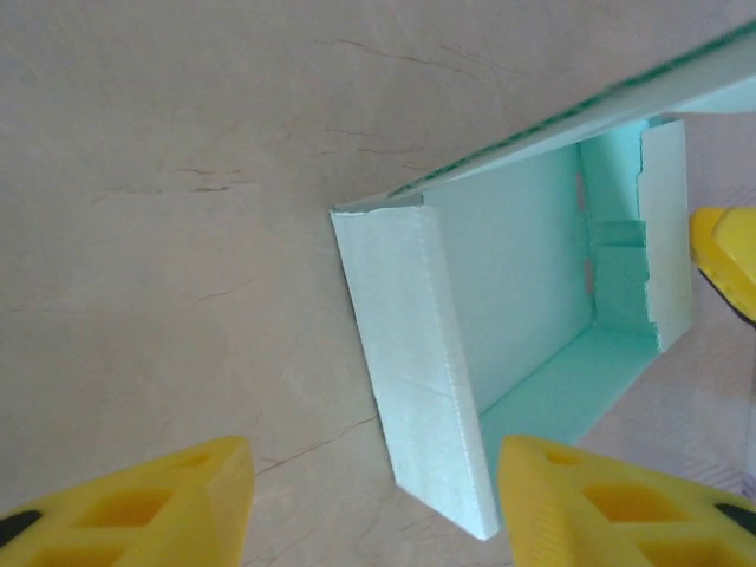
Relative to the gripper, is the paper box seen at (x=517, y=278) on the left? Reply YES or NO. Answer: NO
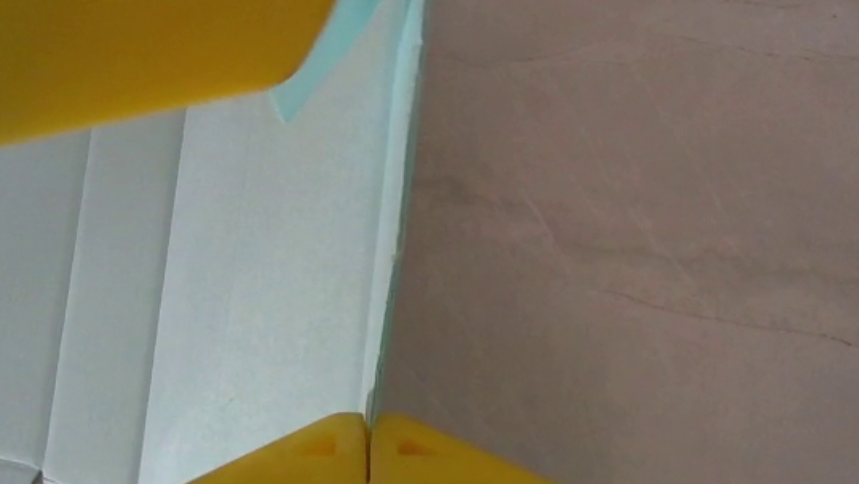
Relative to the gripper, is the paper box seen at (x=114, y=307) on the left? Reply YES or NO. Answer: YES
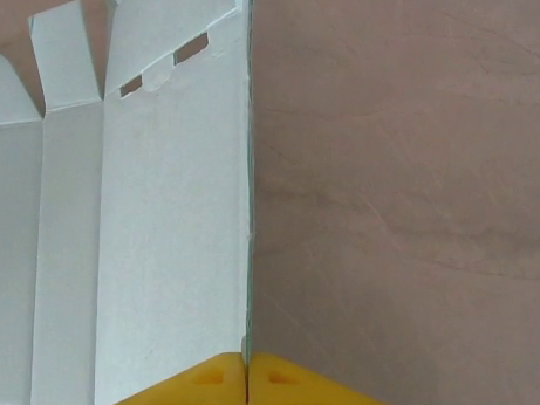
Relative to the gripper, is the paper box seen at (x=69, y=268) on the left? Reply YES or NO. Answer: YES
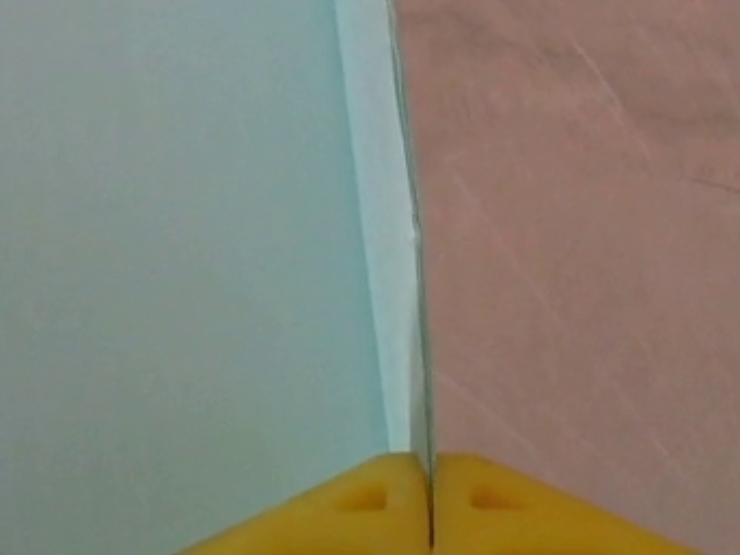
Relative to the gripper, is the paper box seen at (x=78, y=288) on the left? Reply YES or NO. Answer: YES
